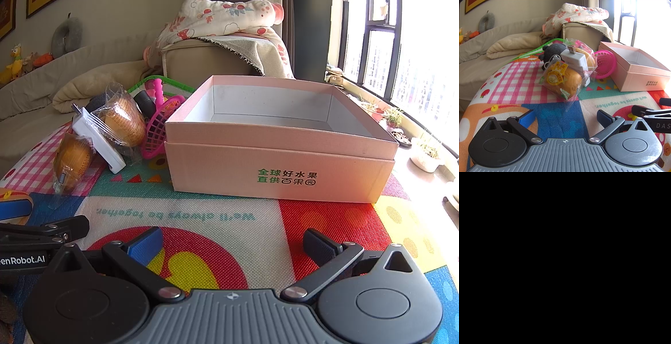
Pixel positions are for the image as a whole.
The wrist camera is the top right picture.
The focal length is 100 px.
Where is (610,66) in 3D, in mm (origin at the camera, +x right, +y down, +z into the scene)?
(105, -48, 209)

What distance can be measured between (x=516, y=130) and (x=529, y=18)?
4.260 feet

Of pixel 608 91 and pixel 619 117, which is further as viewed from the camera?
pixel 608 91

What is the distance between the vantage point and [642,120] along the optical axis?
7.0 cm

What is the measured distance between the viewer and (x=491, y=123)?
0.074 m

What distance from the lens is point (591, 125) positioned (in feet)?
0.451

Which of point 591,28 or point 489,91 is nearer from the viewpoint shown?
point 489,91

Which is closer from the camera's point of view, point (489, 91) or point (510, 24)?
point (489, 91)

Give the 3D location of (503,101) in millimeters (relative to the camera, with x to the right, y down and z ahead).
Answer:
(-124, 29, 169)

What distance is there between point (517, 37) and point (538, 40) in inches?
6.93

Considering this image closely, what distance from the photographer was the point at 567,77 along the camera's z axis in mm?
157

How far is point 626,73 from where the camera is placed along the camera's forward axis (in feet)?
0.555

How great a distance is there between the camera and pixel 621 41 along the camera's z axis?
2.582 metres

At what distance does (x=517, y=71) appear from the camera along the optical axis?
0.856ft

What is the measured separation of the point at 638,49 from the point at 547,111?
42.1 centimetres

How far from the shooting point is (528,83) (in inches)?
8.70

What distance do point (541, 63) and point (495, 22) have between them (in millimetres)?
1242
